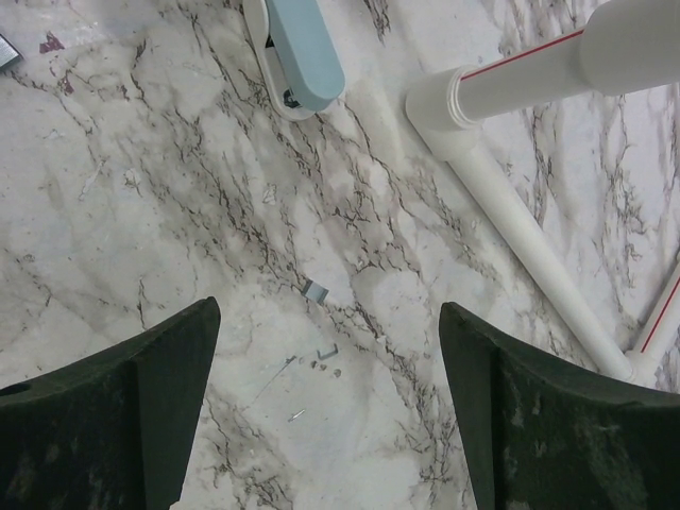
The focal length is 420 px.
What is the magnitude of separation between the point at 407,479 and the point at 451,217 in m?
0.200

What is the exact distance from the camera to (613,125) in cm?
37.2

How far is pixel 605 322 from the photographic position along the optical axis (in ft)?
1.347

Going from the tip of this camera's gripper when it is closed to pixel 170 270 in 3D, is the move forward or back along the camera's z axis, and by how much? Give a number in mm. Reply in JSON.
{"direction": "forward", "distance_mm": 63}

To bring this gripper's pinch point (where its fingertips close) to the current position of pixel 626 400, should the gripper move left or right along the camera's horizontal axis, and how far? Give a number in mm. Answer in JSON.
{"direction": "right", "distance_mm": 48}

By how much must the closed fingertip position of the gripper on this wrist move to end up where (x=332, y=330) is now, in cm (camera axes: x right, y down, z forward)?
(-0.1, 2.6, 11.3)

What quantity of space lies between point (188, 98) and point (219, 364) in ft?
0.463

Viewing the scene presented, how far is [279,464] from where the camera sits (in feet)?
0.849

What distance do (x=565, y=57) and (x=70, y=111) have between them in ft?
0.687

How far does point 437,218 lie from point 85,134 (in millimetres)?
211

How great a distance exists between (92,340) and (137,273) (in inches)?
1.50

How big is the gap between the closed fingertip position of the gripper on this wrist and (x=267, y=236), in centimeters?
9.8

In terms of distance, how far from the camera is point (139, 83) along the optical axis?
194mm

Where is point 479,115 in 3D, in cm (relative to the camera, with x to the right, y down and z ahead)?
(7.1, -7.4, 21.6)

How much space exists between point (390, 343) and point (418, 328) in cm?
2.5

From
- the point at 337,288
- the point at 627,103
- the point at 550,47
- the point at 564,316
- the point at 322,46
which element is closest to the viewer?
the point at 550,47

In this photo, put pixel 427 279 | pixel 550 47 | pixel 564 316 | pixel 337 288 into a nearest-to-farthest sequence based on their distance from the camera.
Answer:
1. pixel 550 47
2. pixel 337 288
3. pixel 427 279
4. pixel 564 316

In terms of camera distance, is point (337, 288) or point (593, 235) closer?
point (337, 288)

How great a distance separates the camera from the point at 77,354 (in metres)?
0.197

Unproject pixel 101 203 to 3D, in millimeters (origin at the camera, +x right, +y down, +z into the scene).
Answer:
(-113, -26, 193)

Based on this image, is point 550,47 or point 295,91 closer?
point 550,47

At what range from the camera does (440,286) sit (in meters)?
0.301

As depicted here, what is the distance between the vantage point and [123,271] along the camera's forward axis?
202mm

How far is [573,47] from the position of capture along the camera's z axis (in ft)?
0.516

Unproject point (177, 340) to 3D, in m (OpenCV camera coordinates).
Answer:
(-0.046, 0.023, 0.115)

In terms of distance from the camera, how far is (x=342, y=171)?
250 mm

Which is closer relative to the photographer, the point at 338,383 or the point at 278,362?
the point at 278,362
